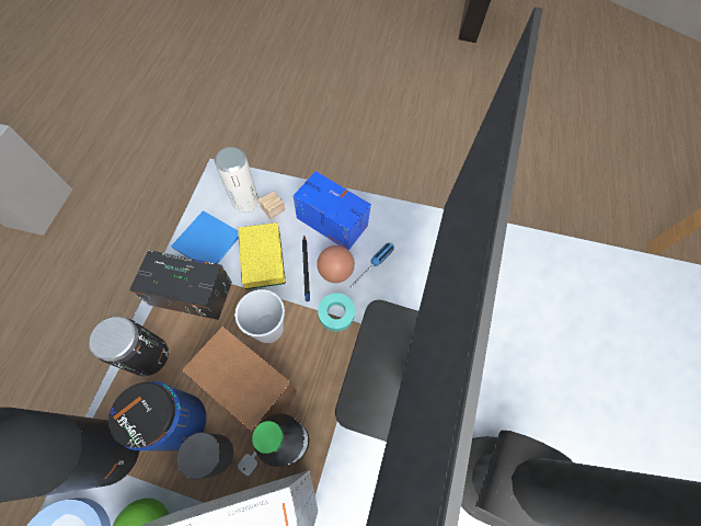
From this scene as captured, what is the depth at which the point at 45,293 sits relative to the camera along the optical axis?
1.633 meters

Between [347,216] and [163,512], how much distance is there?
509 mm

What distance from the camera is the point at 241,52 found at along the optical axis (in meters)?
2.263

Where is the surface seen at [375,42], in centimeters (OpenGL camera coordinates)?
(14.3, 127.8, -233.9)

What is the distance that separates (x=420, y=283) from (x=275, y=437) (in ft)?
1.353

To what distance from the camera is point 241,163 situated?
67.6cm

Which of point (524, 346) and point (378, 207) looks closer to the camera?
point (524, 346)

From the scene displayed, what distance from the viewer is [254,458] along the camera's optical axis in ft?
1.999

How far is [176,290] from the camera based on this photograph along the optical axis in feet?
2.089

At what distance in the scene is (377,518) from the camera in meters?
0.423

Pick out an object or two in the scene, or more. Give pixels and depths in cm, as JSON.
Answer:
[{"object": "box", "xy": [182, 284], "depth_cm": 64.2}, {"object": "cylinder", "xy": [204, 455], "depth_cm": 53.6}]

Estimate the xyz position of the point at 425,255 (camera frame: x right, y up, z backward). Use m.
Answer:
(0.142, 0.013, -0.765)

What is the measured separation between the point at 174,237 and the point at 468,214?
0.569 m

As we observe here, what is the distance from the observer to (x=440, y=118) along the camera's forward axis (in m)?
2.108

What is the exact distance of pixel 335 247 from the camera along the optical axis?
2.292ft

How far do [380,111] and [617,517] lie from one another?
205.5 cm

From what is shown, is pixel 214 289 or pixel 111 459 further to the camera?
pixel 214 289

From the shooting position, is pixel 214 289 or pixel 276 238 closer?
pixel 214 289
